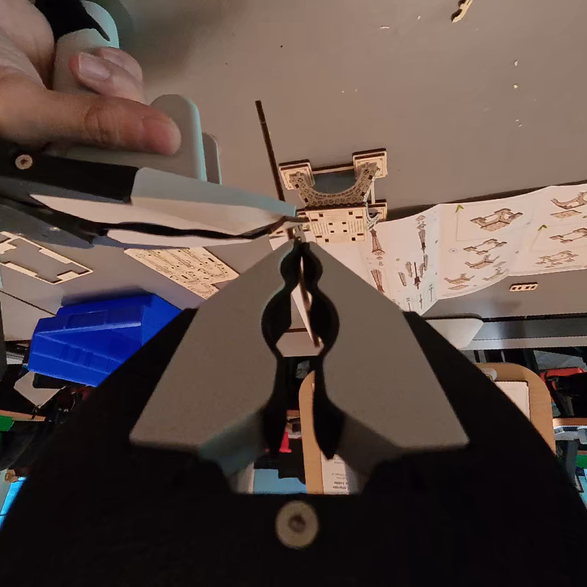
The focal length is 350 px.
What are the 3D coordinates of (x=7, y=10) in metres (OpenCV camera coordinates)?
(-0.122, -0.122, 0.150)

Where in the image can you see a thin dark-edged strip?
[304,298]

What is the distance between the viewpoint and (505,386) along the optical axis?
45.7cm

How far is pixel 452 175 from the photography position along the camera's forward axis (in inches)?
11.15

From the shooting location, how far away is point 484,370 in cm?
46.7

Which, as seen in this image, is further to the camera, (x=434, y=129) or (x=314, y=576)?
(x=434, y=129)

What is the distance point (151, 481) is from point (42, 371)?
617mm

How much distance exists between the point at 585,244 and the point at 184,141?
1.340ft

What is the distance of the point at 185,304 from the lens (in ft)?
1.796

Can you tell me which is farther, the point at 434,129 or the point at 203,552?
the point at 434,129

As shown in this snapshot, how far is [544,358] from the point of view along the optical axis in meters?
3.142

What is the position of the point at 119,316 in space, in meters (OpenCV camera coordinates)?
(-0.241, 0.030, 0.495)

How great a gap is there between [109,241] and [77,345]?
1.618 ft

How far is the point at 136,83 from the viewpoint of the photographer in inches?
6.83

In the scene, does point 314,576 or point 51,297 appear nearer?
point 314,576

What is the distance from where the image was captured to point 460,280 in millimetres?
407

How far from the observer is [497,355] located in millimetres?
1132

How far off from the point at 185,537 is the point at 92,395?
0.038 meters
